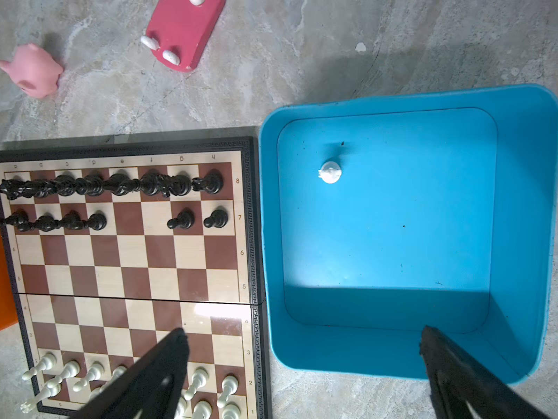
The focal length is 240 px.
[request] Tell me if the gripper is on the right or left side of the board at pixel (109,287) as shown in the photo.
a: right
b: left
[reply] a: right
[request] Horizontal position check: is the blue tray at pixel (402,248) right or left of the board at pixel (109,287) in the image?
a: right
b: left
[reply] a: right
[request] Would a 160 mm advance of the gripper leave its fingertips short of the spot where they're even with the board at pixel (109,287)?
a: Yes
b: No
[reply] b: No
